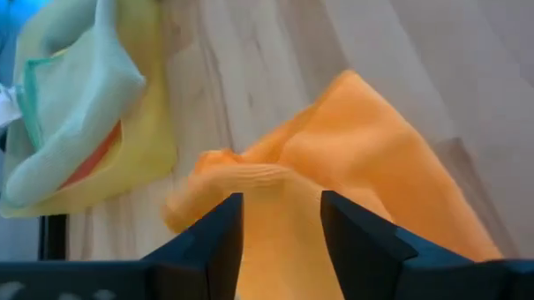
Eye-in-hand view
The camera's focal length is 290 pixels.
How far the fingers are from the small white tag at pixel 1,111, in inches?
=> 14.4 inches
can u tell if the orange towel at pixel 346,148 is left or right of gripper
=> right
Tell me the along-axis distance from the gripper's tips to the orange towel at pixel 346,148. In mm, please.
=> 75 millimetres
